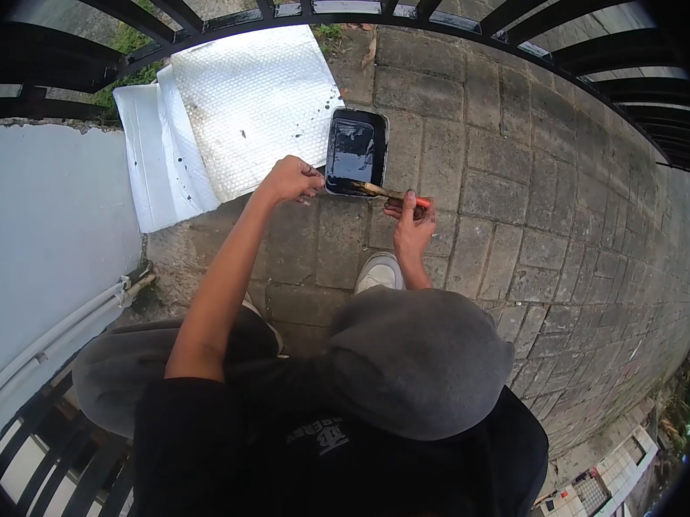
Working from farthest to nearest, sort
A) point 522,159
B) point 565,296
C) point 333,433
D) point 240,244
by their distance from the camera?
point 565,296, point 522,159, point 240,244, point 333,433

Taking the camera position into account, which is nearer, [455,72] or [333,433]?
[333,433]

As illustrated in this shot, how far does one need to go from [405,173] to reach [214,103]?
0.442 m

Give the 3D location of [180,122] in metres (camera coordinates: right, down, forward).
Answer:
(-0.344, -0.296, 0.432)

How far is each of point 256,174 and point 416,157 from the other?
1.109 feet

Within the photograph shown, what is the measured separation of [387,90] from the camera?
0.484m

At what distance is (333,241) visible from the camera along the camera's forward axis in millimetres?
579

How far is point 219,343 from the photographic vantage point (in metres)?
0.265

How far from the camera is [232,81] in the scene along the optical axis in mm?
435

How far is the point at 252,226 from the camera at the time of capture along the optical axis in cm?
33.8

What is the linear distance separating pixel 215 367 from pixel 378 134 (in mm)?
513

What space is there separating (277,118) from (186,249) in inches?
15.10

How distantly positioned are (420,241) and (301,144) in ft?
0.993

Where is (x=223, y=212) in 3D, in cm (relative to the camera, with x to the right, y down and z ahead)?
(-28.2, -11.0, 56.4)

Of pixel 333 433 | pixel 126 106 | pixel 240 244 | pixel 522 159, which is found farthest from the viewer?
pixel 522 159

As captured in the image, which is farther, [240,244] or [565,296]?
[565,296]

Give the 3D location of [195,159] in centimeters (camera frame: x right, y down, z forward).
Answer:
(-30.7, -20.8, 45.9)

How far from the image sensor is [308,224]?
573mm

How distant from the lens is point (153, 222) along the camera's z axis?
1.591ft

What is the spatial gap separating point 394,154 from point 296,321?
0.456m

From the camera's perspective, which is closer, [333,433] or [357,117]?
[333,433]

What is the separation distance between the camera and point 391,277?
0.559 m

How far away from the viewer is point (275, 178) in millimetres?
380
